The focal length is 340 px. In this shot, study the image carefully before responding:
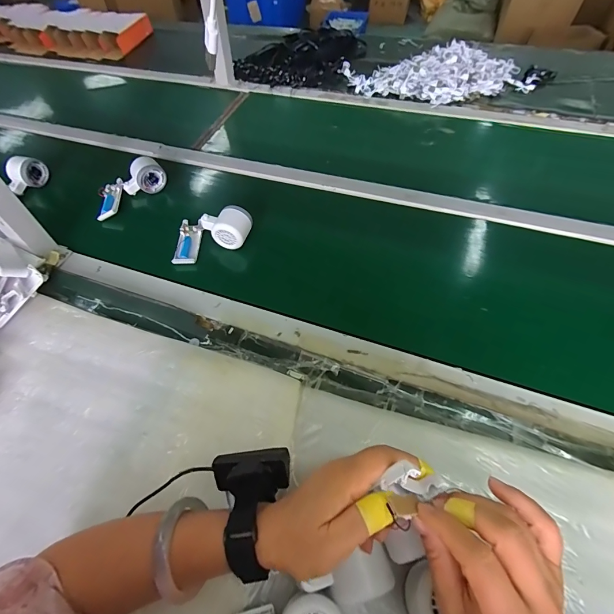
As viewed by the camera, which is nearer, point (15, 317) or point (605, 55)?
point (15, 317)

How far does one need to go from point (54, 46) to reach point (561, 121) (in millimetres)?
1603

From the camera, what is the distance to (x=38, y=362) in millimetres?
451

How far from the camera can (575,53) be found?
0.972 meters

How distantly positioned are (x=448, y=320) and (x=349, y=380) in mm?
448

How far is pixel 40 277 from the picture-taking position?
0.499 meters

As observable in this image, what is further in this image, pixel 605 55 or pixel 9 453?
pixel 605 55

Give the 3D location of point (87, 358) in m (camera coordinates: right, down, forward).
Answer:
(-0.308, 0.072, 0.461)

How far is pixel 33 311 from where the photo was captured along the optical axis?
19.71 inches

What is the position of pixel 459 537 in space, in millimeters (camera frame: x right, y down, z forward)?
(95, 145, 237)

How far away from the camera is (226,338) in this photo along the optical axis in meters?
0.489

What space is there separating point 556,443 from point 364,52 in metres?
1.130

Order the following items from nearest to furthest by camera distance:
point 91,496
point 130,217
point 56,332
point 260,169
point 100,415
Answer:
point 91,496, point 100,415, point 56,332, point 130,217, point 260,169

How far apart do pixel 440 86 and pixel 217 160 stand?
56.8 centimetres

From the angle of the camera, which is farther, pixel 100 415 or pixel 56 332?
pixel 56 332

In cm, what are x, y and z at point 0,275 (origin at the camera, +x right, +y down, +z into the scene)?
(-45.3, -4.6, 47.0)

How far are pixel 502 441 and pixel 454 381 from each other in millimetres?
78

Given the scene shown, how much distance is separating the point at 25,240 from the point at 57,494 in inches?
15.74

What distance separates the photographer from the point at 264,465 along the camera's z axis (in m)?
0.323

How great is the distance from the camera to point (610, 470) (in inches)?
15.77

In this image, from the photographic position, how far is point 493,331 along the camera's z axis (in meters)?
0.764

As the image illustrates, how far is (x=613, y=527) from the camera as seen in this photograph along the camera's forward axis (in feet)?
1.223

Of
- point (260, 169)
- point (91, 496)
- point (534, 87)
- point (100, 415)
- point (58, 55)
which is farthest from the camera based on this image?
point (58, 55)
